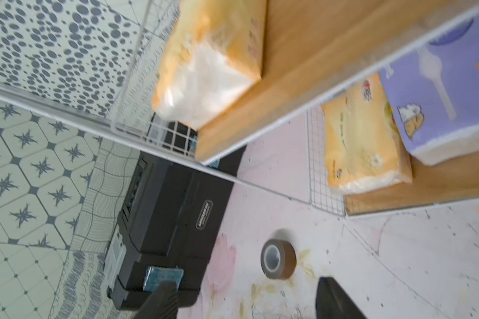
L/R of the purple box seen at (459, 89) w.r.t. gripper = right
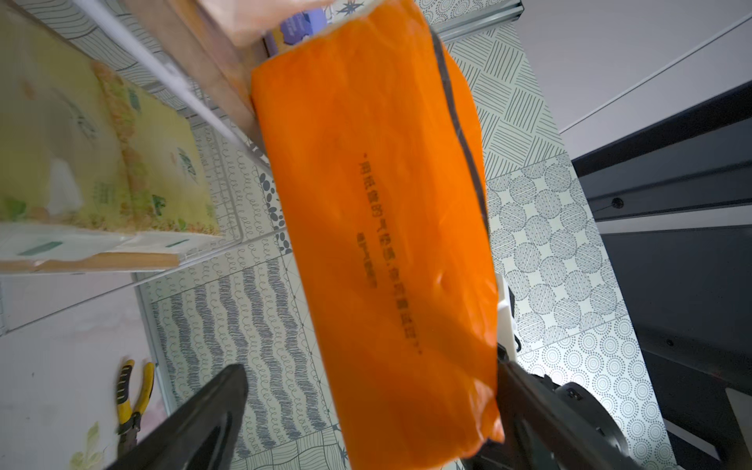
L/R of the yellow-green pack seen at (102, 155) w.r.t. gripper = left
